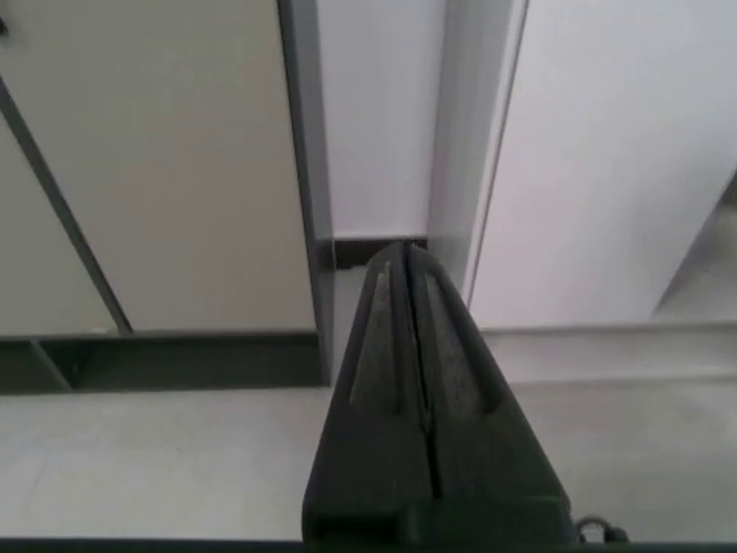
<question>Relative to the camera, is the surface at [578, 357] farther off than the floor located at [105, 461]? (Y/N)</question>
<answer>Y</answer>
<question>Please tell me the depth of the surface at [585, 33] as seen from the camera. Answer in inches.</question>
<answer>It's roughly 16.1 inches from the lens.</answer>
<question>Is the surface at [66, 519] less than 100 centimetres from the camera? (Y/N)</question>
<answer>Y</answer>
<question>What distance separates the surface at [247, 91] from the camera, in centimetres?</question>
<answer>Approximately 43.5 centimetres.</answer>
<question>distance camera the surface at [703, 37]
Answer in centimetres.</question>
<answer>Approximately 41.6 centimetres.</answer>
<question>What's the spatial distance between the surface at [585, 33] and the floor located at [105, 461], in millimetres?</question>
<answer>Straight line: 732 millimetres.</answer>
